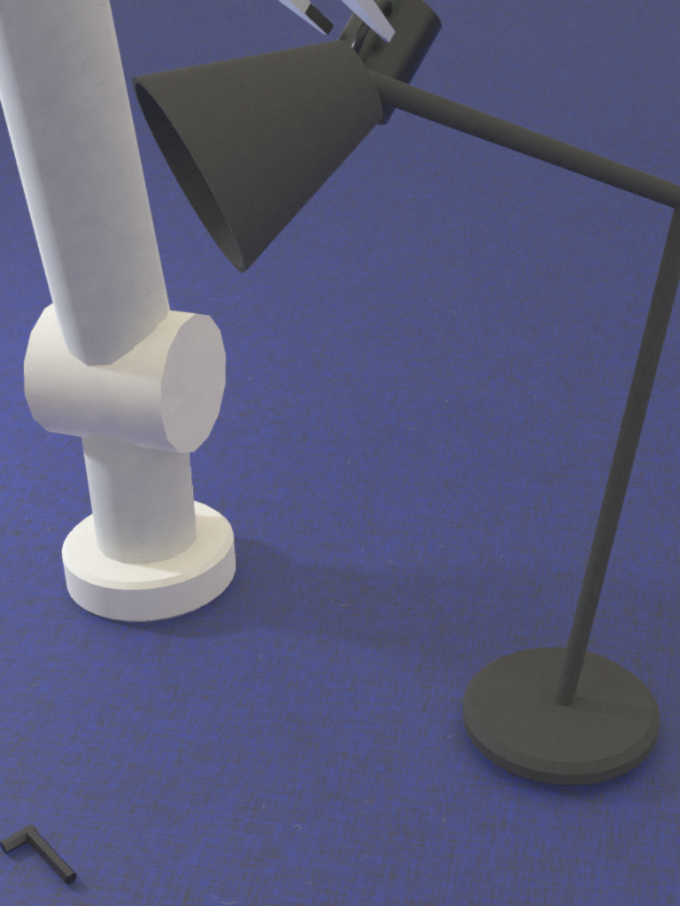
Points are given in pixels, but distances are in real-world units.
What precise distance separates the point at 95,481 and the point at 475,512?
31.8 centimetres

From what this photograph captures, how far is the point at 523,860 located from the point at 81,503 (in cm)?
52.2

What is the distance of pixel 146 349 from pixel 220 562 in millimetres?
181

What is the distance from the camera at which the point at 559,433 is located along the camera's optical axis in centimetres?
117.7

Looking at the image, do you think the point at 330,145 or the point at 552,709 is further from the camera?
the point at 552,709

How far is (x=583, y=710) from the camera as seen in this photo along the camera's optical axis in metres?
0.81

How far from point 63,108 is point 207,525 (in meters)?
0.35

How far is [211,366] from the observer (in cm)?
91.6

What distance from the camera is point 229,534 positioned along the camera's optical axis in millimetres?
980

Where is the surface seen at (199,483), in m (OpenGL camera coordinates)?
(-0.121, -0.026, -1.118)

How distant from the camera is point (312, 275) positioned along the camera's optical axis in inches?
61.27

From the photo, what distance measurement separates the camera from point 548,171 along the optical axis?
1906mm

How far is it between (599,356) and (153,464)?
0.58 meters

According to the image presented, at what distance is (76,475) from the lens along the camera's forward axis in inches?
44.81

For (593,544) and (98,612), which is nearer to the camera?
(593,544)

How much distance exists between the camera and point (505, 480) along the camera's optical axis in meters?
1.10

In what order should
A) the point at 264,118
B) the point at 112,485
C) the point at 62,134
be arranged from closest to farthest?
1. the point at 264,118
2. the point at 62,134
3. the point at 112,485

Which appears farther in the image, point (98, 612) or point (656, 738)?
point (98, 612)

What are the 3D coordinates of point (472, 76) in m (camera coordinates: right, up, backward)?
(0.253, 0.719, -2.475)

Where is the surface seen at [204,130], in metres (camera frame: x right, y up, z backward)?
(-0.056, 0.133, -0.536)

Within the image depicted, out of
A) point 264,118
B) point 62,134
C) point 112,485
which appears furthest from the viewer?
point 112,485

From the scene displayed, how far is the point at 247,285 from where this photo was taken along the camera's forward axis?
1535 millimetres

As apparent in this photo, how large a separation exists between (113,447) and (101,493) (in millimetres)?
44
